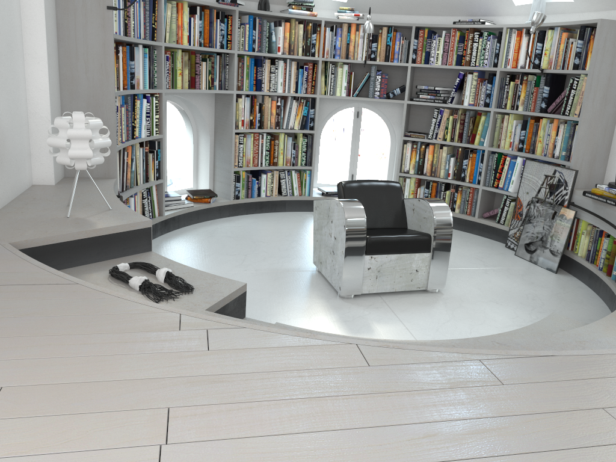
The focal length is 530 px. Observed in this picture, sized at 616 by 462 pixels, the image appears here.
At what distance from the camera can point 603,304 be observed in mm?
3890

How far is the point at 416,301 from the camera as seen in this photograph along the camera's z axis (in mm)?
3733

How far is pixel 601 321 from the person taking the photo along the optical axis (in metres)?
2.76

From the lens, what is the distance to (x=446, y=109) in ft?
18.0

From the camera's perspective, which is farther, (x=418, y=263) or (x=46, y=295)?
(x=418, y=263)

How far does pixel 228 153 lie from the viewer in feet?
17.8

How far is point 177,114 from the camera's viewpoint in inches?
1009

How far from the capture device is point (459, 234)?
5474mm

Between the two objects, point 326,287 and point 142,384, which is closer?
point 142,384

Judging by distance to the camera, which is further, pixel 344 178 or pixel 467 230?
pixel 344 178

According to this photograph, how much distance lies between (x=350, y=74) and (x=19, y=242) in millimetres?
4114

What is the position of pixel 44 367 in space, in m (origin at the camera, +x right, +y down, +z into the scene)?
(-0.69, 0.40, 1.40)

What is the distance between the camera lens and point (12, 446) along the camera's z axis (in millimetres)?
1110

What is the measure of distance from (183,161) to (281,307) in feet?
78.3

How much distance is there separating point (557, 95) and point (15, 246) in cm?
449

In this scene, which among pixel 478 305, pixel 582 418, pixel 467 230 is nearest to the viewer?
pixel 582 418

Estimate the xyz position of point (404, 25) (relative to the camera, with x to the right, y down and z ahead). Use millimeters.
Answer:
(987, -1937, 5453)

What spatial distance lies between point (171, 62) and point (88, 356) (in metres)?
3.68

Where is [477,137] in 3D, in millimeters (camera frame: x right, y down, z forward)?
(1707, -782, 5376)

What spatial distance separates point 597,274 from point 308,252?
228 centimetres

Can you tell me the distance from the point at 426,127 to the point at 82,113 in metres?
4.07

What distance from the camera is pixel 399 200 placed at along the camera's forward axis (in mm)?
4161

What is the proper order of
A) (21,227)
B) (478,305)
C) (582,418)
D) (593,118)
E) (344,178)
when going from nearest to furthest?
1. (582,418)
2. (21,227)
3. (478,305)
4. (593,118)
5. (344,178)
